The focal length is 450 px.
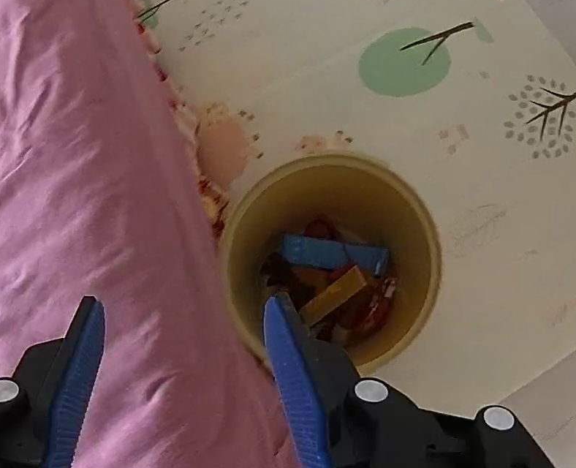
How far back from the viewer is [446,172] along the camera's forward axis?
831 mm

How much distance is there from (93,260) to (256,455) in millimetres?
212

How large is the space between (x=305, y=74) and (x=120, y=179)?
640 mm

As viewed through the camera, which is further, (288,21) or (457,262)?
(288,21)

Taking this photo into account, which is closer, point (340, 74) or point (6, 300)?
point (6, 300)

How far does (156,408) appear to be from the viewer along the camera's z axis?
29.6 cm

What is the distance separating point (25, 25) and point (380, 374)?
764 millimetres

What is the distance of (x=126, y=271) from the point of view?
32.8 centimetres

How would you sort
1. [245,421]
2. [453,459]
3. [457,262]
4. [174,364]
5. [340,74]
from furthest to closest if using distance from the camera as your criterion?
[340,74] → [457,262] → [245,421] → [174,364] → [453,459]

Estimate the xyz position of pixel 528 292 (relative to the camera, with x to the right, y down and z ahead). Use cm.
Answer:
(47.0, 11.7, 77.1)

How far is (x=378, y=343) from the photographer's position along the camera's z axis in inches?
24.68

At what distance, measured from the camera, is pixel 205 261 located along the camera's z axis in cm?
43.5

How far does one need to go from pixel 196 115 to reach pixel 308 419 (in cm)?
88.5

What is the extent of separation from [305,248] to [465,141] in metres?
0.403

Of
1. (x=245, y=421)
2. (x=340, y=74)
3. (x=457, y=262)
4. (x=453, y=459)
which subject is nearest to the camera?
(x=453, y=459)

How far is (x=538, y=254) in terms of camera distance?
781 mm

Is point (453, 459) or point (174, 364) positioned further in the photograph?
point (174, 364)

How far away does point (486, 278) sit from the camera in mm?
787

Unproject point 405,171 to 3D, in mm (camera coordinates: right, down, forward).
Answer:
(229, -114, 839)

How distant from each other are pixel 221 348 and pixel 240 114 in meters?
0.631

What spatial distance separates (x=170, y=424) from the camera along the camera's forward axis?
29.3 centimetres

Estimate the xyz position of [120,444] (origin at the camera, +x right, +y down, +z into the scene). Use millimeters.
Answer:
(-114, 159, 288)

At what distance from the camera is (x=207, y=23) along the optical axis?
0.945 metres
